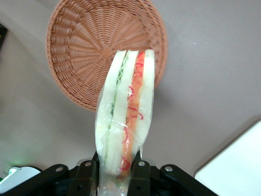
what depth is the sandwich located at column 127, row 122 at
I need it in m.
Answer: Roughly 0.137 meters
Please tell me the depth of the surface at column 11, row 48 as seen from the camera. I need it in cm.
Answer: Roughly 46.5 centimeters
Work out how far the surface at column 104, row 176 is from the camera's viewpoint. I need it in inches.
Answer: Roughly 4.7 inches
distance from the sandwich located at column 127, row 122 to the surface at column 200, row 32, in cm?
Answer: Roughly 32.8 centimeters
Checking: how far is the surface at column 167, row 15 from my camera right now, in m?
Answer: Roughly 0.366 meters
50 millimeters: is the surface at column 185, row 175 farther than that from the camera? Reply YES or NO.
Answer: YES
